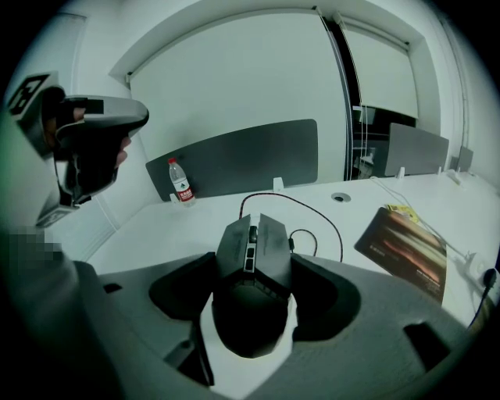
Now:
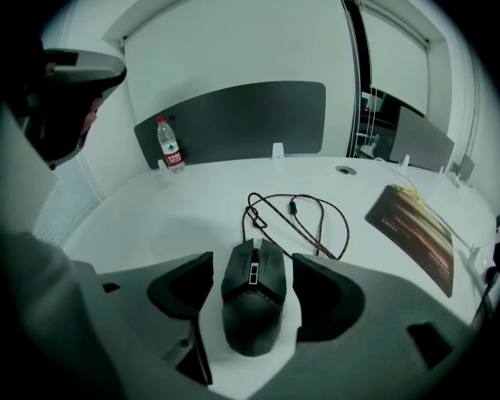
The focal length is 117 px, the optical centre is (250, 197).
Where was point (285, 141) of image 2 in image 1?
[284, 175]
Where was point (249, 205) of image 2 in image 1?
hidden
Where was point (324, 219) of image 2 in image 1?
[317, 251]
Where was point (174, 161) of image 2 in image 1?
[186, 197]
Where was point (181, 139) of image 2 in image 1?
[191, 176]
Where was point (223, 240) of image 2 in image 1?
hidden
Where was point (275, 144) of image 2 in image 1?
[275, 179]
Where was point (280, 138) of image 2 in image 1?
[279, 173]
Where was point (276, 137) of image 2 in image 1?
[276, 172]
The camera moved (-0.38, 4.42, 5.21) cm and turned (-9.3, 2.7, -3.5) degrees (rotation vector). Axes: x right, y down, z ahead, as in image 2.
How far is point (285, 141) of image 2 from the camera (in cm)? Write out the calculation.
Same point in image 1: (284, 175)
Lens distortion: too large to triangulate
Depth ≈ 36.5 cm
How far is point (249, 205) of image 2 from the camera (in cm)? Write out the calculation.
Same point in image 1: hidden, so can't triangulate
Depth ≈ 21.5 cm
